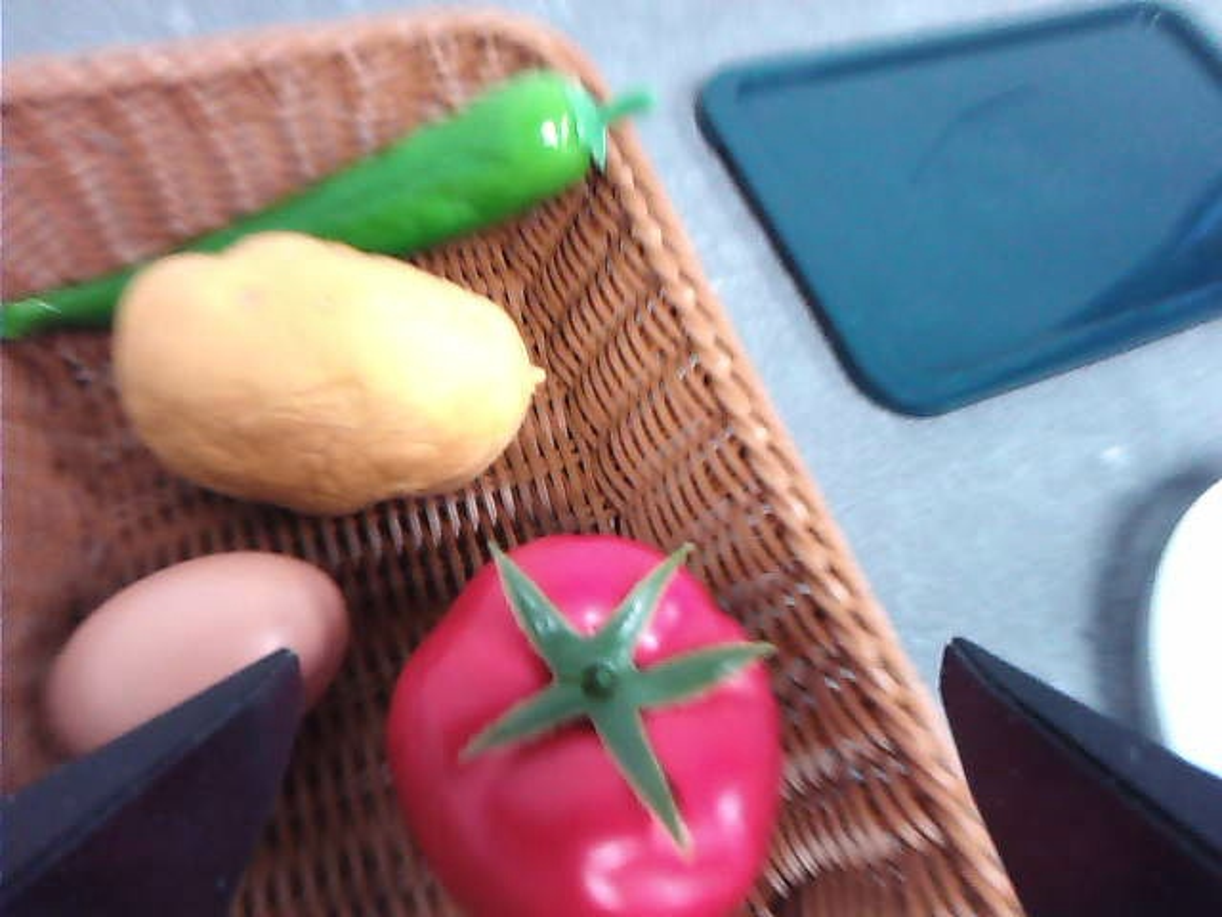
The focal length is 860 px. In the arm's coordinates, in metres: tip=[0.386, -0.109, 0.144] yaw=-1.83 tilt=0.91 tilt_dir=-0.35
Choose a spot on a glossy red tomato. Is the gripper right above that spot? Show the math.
Glossy red tomato: at (587, 747)
Spot straight below the gripper: (610, 727)
Gap right in the picture ≈ -0.004 m
Gap up in the picture ≈ -0.003 m
Picture right, in the arm's axes = (cos(yaw), sin(yaw)) = (cos(-1.83), sin(-1.83)) = (-0.256, -0.967)
Picture up, in the arm's axes = (-sin(yaw), cos(yaw)) = (0.967, -0.256)
Move = gap right * picture right + gap up * picture up = -0.004 * (-0.256, -0.967) + (-0.003) * (0.967, -0.256) = (-0.002, 0.005) m
Goal = tip + move = (0.386, -0.109) + (-0.002, 0.005) = (0.384, -0.104) m
Length of the move = sqrt((-0.002)^2 + 0.005^2) = 0.005 m
Lined up (within 0.02 m)? 0.005 < 0.02, so yes
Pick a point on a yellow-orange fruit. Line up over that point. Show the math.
Yellow-orange fruit: at (314, 373)
Spot straight below the gripper: (610, 727)
Gap right in the picture ≈ -0.065 m
Gap up in the picture ≈ 0.076 m
Picture right, in the arm's axes = (cos(yaw), sin(yaw)) = (cos(-1.83), sin(-1.83)) = (-0.256, -0.967)
Picture up, in the arm's axes = (-sin(yaw), cos(yaw)) = (0.967, -0.256)
Move = gap right * picture right + gap up * picture up = -0.065 * (-0.256, -0.967) + 0.076 * (0.967, -0.256) = (0.090, 0.043) m
Goal = tip + move = (0.386, -0.109) + (0.090, 0.043) = (0.476, -0.066) m
Length of the move = sqrt(0.090^2 + 0.043^2) = 0.100 m
Lined up before the move (within 0.02 m)? 0.100 >= 0.02, so no
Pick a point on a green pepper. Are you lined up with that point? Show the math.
Green pepper: at (384, 193)
Spot straight below the gripper: (610, 727)
Gap right in the picture ≈ -0.062 m
Gap up in the picture ≈ 0.146 m
Picture right, in the arm's axes = (cos(yaw), sin(yaw)) = (cos(-1.83), sin(-1.83)) = (-0.256, -0.967)
Picture up, in the arm's axes = (-sin(yaw), cos(yaw)) = (0.967, -0.256)
Move = gap right * picture right + gap up * picture up = -0.062 * (-0.256, -0.967) + 0.146 * (0.967, -0.256) = (0.157, 0.023) m
Goal = tip + move = (0.386, -0.109) + (0.157, 0.023) = (0.543, -0.086) m
Length of the move = sqrt(0.157^2 + 0.023^2) = 0.159 m
Lined up (within 0.02 m)? 0.159 >= 0.02, so no
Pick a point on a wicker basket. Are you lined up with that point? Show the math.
Wicker basket: at (688, 419)
Spot straight below the gripper: (610, 727)
Gap right in the picture ≈ 0.022 m
Gap up in the picture ≈ 0.084 m
Picture right, in the arm's axes = (cos(yaw), sin(yaw)) = (cos(-1.83), sin(-1.83)) = (-0.256, -0.967)
Picture up, in the arm's axes = (-sin(yaw), cos(yaw)) = (0.967, -0.256)
Move = gap right * picture right + gap up * picture up = 0.022 * (-0.256, -0.967) + 0.084 * (0.967, -0.256) = (0.076, -0.043) m
Goal = tip + move = (0.386, -0.109) + (0.076, -0.043) = (0.462, -0.152) m
Length of the move = sqrt(0.076^2 + (-0.043)^2) = 0.087 m
Lined up (within 0.02 m)? 0.087 >= 0.02, so no
